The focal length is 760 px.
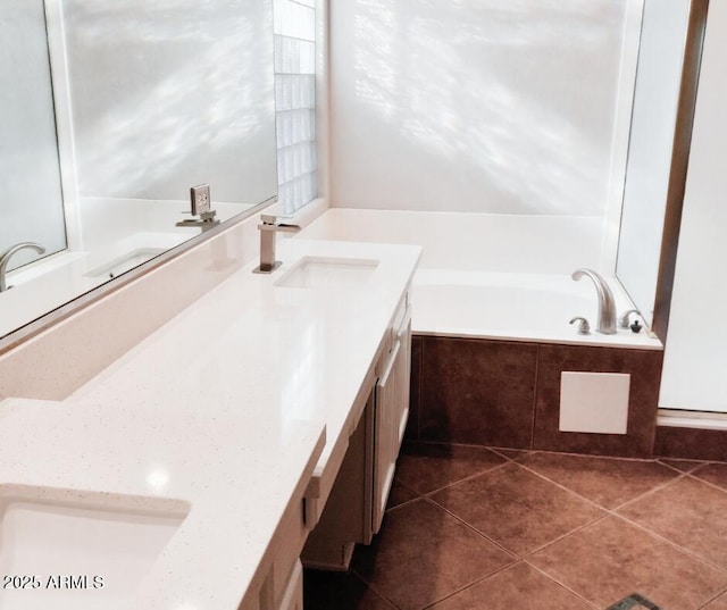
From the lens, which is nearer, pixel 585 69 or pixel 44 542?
pixel 44 542

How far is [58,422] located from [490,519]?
1626 mm

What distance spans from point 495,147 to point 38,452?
2950mm

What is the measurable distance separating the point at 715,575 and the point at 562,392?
2.75 feet

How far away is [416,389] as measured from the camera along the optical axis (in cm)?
292

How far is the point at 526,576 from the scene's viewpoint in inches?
85.4

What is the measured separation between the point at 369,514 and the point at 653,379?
132 cm

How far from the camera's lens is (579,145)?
3.57m

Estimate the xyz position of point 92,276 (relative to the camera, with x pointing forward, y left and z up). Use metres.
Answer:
(1.57, 0.56, 0.06)

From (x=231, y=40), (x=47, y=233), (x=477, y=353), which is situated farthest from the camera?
(x=477, y=353)

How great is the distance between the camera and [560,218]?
12.0 ft

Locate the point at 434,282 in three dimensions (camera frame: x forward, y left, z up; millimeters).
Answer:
(3658, -340, 109)

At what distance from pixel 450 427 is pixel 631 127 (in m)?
1.62

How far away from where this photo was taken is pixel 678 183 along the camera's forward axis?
8.78 feet

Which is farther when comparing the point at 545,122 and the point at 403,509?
the point at 545,122

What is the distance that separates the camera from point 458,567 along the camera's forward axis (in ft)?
7.25

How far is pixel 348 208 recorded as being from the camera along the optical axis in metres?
3.85

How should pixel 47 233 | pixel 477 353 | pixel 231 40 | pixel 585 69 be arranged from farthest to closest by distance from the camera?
pixel 585 69, pixel 477 353, pixel 231 40, pixel 47 233

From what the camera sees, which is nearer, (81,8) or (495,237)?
(81,8)

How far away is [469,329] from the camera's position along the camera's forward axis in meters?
2.87

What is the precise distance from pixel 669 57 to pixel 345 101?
1518 mm

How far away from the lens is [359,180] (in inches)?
150

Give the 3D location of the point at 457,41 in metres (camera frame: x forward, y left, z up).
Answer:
(3.55, -0.44, 1.23)
